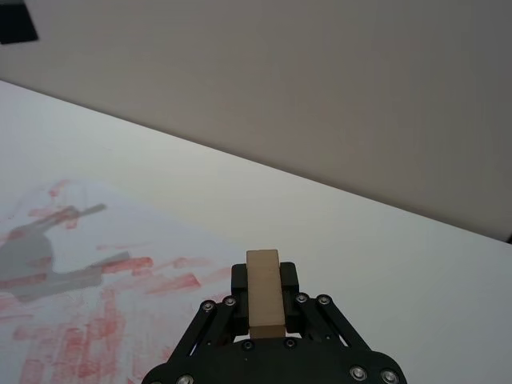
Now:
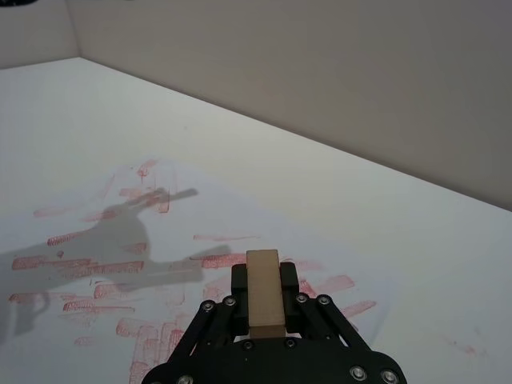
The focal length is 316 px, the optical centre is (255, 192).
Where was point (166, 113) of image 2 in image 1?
[84, 134]
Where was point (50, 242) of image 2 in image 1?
out of view
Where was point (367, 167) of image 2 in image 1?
[265, 173]
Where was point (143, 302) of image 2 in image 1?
[42, 309]
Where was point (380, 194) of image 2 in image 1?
[272, 196]
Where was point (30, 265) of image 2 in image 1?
out of view
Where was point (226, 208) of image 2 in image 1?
[130, 219]
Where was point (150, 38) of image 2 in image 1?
[65, 61]
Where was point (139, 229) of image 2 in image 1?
[45, 245]
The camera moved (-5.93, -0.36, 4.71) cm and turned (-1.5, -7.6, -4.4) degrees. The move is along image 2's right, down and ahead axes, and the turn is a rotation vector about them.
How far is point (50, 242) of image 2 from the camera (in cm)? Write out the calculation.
Match in image 1: out of view, so can't triangulate
Depth: about 25.5 cm
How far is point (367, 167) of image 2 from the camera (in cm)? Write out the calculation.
Match in image 1: (265, 173)
Lens distortion: small
Without the rotation = (265, 173) rotated by (1.5, 7.6, 4.4) degrees = (309, 167)
Shift in x = 309 - 367 = -58 px
Pixels from centre = 309 - 255 = 54 px
Depth = (focal length * move right - pixels from centre * move ahead) / shift = (316 * (-5.93) - 54 * 4.71) / (-58) = (-1873.88 - 254.34) / (-58) = -2128.22 / (-58) = 36.7 cm
